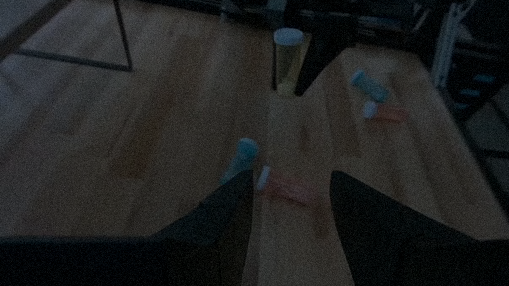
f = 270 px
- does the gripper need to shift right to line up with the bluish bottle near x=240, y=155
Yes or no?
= No.
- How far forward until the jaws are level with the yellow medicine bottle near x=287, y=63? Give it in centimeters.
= 17.6
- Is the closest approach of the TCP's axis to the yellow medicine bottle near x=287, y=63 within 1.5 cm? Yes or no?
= No.
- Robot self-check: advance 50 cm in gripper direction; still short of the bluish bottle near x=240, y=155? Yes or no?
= No.
